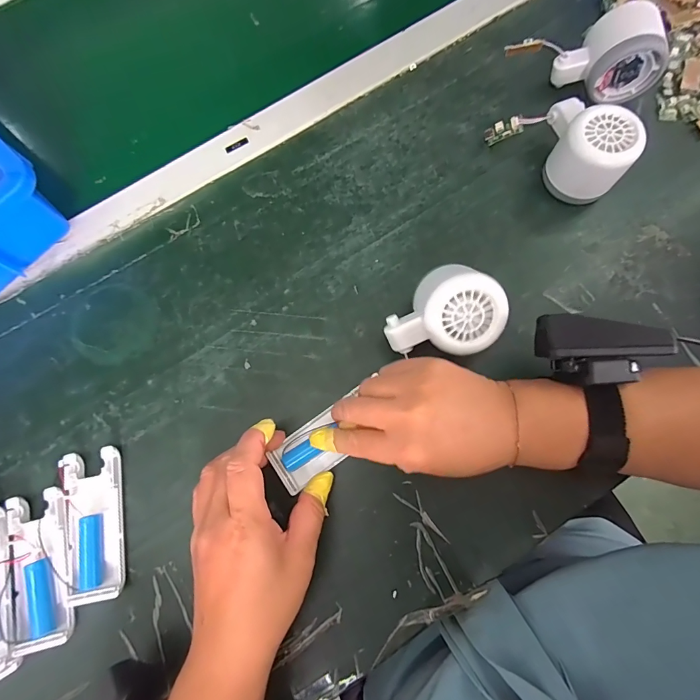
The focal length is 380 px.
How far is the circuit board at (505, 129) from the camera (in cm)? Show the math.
Edge pixels: (485, 143), (522, 126)
Actual span ≈ 3.7 cm
Span in pixels = √((522 - 485)² + (143 - 126)²) = 41 px
Depth = focal length · actual span / span in pixels = 380 · 3.7 / 41 = 34.3 cm
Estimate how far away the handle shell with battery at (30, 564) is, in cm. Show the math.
Edge pixels: (19, 496), (33, 653)
Actual span ≈ 11.5 cm
Span in pixels = √((33 - 19)² + (653 - 496)²) = 158 px
Depth = focal length · actual span / span in pixels = 380 · 11.5 / 158 = 27.7 cm
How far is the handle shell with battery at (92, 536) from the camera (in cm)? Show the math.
Edge pixels: (102, 448), (113, 599)
Actual span ≈ 11.4 cm
Span in pixels = √((113 - 102)² + (599 - 448)²) = 151 px
Depth = focal length · actual span / span in pixels = 380 · 11.4 / 151 = 28.7 cm
